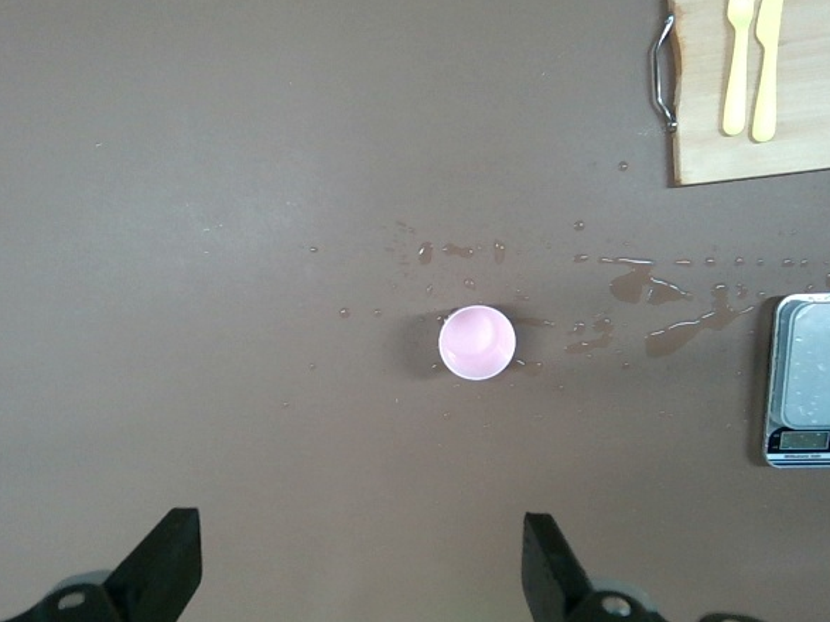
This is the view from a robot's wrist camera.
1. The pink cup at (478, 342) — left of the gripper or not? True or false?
false
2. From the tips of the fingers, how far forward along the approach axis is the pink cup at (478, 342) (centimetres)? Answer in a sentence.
Counting only the direction the gripper points, the pink cup at (478, 342) is ahead of the jaw tips by 43.1 cm.
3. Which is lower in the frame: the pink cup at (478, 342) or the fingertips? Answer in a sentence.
In the frame, the fingertips appear lower than the pink cup at (478, 342).
